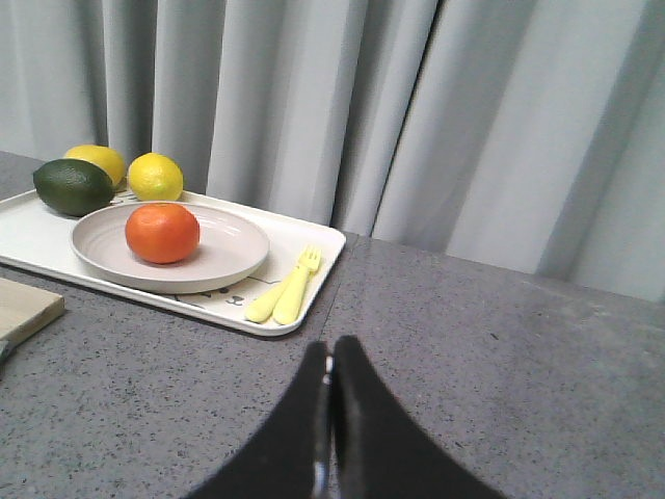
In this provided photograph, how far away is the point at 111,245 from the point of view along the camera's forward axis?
552 mm

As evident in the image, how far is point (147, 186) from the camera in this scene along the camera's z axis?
63.8 cm

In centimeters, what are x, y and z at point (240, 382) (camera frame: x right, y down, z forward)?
(-7.2, 10.9, 38.7)

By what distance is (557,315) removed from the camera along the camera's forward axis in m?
0.577

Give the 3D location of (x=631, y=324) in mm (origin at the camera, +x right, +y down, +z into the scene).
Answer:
(336, 98, 585)

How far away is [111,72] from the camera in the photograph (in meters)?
0.705

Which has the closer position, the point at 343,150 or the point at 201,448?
the point at 201,448

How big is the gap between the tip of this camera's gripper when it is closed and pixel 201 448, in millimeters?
245

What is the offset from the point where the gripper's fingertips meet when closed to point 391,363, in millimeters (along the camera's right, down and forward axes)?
(47, 77, 325)

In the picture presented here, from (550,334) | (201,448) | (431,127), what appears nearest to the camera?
(201,448)

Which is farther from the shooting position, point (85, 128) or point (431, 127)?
point (85, 128)

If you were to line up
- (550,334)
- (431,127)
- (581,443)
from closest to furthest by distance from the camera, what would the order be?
(581,443) < (550,334) < (431,127)

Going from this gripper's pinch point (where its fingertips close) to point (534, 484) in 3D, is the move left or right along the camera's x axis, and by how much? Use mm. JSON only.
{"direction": "right", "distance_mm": 131}

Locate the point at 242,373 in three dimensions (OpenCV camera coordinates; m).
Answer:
(-0.073, 0.105, 0.397)

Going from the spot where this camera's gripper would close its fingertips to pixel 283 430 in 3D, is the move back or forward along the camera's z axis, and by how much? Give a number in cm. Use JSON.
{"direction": "back", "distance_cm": 4.0}

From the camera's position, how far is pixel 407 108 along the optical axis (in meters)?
0.658

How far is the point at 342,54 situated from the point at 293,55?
2.64 inches

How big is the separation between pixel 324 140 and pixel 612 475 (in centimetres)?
48.8

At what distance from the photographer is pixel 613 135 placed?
2.032ft

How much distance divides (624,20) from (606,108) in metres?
0.094

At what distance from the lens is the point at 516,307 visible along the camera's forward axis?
1.906 feet

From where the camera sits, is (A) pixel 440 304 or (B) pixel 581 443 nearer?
(B) pixel 581 443

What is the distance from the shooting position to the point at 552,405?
16.64 inches

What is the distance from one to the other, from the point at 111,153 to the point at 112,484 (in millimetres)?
493

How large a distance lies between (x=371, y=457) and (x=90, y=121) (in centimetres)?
78.8

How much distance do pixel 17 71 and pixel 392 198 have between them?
563mm

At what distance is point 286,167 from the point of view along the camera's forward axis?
28.18 inches
